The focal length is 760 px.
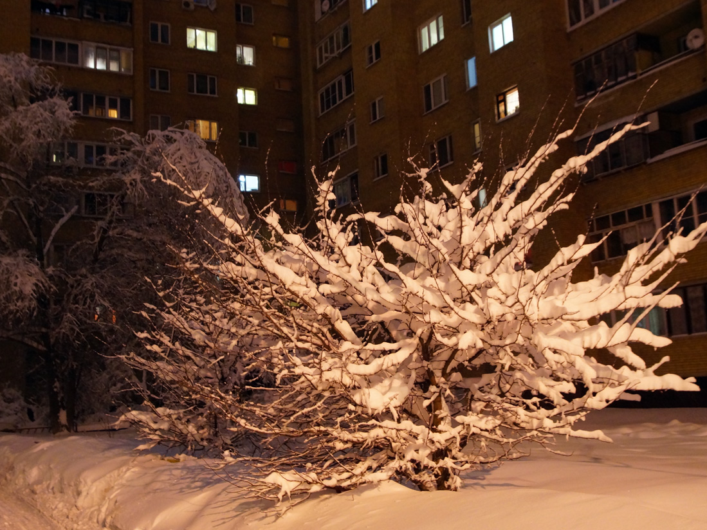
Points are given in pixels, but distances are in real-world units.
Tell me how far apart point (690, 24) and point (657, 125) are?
314 centimetres

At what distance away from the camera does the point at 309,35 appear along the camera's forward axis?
38.2 m

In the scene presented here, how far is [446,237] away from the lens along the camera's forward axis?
7910mm

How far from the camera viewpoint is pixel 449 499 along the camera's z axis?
273 inches

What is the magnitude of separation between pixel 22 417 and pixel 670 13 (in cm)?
2356

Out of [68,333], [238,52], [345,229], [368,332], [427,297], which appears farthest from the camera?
[238,52]

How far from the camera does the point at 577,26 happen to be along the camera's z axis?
23.0 meters

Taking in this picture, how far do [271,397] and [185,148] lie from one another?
11.5 metres

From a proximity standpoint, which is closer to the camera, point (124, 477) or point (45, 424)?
point (124, 477)

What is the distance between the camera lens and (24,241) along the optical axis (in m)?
22.1

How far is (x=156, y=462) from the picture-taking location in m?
12.6

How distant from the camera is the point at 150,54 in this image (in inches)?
1447

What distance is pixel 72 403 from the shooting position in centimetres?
2154

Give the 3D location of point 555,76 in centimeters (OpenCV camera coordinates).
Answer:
(616, -576, 2306)

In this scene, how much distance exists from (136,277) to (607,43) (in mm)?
14888

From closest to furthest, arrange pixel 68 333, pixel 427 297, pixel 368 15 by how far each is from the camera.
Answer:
pixel 427 297
pixel 68 333
pixel 368 15

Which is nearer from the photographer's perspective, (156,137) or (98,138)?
(156,137)

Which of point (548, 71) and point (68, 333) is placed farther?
point (548, 71)

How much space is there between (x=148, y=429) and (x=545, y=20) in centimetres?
1734

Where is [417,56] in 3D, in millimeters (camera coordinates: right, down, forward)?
(2565, -8406, 30478)

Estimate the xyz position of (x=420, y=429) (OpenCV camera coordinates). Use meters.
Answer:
(0.65, 1.59, 7.32)

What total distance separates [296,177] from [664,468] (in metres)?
31.8

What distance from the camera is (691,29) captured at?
20683 millimetres
